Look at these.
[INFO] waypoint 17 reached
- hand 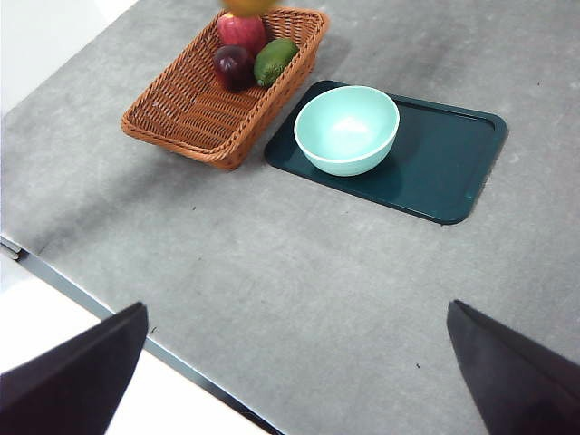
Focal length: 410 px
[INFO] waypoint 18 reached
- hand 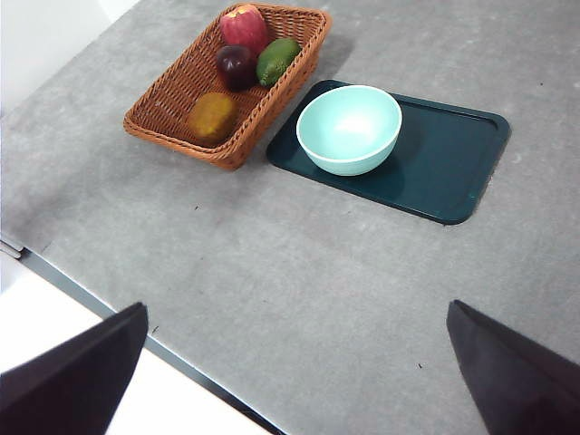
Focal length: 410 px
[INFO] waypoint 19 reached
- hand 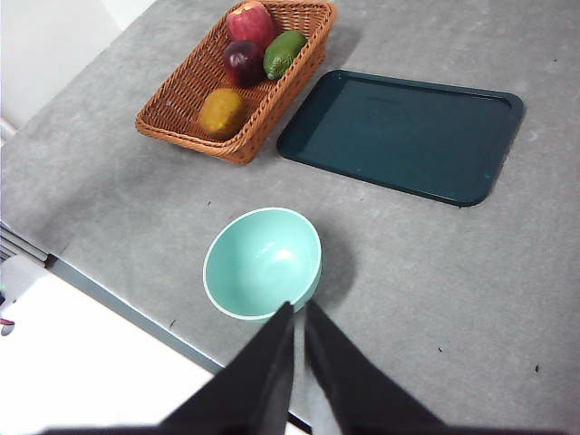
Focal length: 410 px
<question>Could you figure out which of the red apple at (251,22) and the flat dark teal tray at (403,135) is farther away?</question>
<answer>the red apple</answer>
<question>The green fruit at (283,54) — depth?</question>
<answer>approximately 22.0 inches</answer>
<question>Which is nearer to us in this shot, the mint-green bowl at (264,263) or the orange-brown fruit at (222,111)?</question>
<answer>the mint-green bowl</answer>
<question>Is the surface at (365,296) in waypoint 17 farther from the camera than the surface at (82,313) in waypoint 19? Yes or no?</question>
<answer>no</answer>
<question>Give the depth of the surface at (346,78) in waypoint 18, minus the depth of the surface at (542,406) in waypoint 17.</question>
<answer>20.2 inches</answer>
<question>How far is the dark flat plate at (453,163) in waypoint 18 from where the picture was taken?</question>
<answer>approximately 18.4 inches</answer>
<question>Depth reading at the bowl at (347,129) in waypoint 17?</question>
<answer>approximately 20.2 inches</answer>
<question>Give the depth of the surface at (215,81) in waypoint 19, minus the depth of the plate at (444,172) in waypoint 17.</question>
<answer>6.8 inches</answer>
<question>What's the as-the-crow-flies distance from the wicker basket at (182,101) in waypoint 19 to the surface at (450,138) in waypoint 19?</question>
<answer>approximately 14.9 inches</answer>
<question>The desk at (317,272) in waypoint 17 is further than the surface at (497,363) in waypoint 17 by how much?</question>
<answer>approximately 13.3 inches</answer>
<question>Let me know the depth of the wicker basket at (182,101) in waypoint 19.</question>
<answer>approximately 23.8 inches</answer>
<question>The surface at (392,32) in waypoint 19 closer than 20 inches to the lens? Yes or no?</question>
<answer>no</answer>
